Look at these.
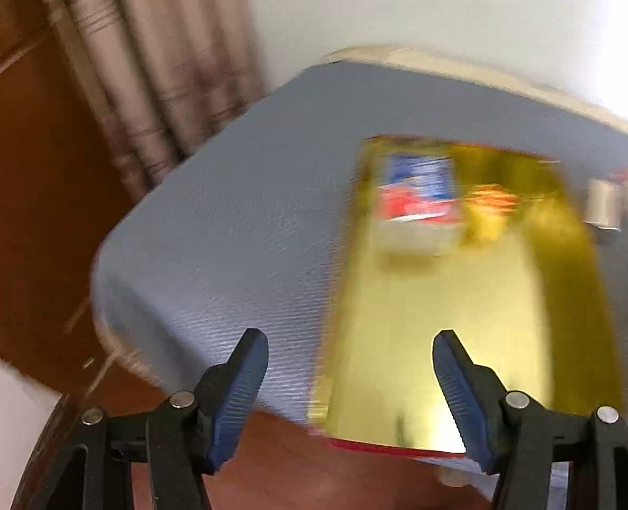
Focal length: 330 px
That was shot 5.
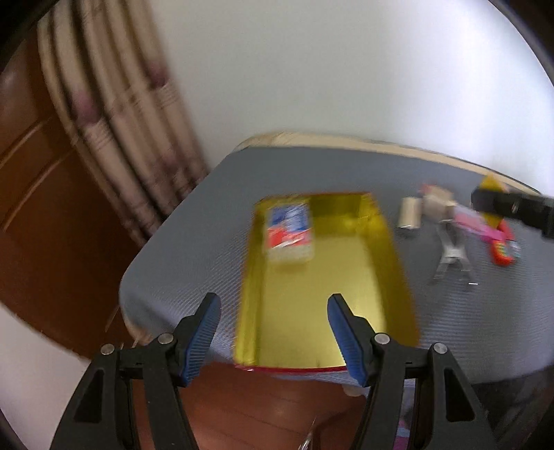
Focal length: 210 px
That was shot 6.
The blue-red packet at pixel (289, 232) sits 28.9 cm from the camera.
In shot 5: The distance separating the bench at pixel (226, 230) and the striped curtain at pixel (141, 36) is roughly 52.1 cm.
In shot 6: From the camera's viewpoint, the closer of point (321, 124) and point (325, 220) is point (325, 220).
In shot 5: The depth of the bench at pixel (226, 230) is 30.9 cm.
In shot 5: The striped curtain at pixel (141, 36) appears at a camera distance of 48.5 cm.
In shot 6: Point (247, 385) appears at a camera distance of 65.5 cm.
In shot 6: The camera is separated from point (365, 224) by 31.6 cm.
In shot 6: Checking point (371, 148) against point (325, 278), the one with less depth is point (325, 278).
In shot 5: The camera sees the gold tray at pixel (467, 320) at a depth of 21.7 cm.
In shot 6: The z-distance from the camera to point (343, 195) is 30.8 cm.
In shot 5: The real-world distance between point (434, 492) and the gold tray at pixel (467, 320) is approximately 60.5 cm.
